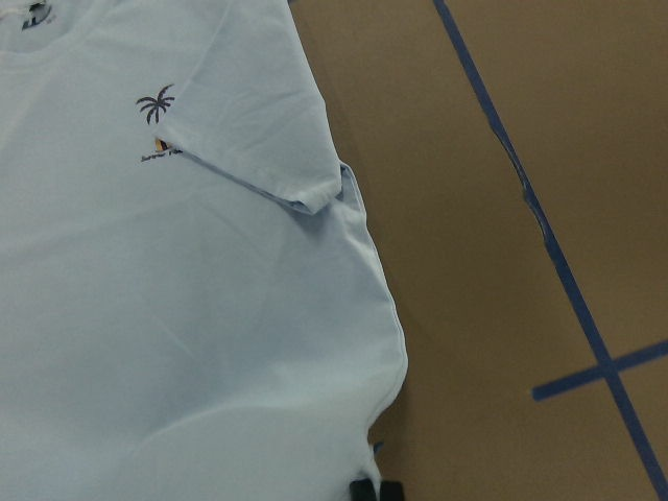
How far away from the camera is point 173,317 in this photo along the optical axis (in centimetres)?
40.3

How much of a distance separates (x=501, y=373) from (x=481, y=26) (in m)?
0.296

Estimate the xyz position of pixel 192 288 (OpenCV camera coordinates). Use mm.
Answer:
(-120, 33, 406)

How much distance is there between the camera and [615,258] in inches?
14.65

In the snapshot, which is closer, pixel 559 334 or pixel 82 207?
pixel 559 334

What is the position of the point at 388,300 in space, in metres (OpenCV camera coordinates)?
(0.040, 0.038, 0.362)

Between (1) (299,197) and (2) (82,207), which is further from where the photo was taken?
(2) (82,207)

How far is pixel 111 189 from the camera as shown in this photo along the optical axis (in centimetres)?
43.4

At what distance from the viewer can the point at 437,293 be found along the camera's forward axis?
0.383 metres

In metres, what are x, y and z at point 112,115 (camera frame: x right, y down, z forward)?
(-0.209, -0.125, 0.451)

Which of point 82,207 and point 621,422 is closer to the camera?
point 621,422

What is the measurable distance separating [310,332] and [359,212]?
105 millimetres

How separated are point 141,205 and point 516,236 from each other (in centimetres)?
32.0

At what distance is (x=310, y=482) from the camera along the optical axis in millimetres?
228

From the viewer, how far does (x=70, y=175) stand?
0.442 m

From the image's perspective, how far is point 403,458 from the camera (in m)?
0.362

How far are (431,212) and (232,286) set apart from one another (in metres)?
0.176

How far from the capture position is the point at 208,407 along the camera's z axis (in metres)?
0.381

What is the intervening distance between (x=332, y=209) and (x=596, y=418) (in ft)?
0.830

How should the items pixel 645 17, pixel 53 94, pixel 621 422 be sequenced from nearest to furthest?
pixel 621 422
pixel 645 17
pixel 53 94

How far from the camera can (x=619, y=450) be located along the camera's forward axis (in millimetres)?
345

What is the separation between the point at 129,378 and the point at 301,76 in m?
0.299

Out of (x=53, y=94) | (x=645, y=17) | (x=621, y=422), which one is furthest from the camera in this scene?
(x=53, y=94)
